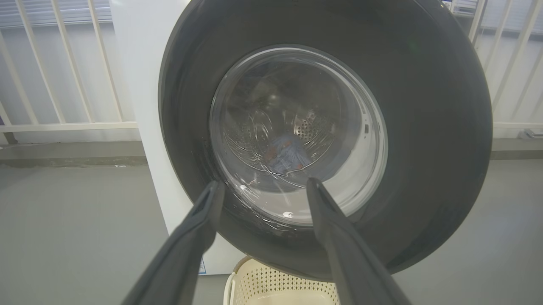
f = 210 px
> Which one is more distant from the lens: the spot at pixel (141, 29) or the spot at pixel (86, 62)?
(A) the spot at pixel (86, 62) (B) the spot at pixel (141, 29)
A
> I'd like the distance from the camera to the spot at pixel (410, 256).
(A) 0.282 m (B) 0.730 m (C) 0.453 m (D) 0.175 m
A
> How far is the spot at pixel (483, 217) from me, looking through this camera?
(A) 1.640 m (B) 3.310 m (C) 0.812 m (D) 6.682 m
C
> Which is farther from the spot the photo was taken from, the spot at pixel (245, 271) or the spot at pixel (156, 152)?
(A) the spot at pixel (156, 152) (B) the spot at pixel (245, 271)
B
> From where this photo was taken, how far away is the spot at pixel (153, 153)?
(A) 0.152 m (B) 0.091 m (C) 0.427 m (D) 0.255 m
C
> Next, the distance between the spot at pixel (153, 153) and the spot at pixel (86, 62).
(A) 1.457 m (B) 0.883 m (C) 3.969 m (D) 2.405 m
B
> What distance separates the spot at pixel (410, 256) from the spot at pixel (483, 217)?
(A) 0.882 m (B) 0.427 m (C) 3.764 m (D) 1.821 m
A
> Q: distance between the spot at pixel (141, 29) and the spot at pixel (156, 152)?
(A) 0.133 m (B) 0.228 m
B
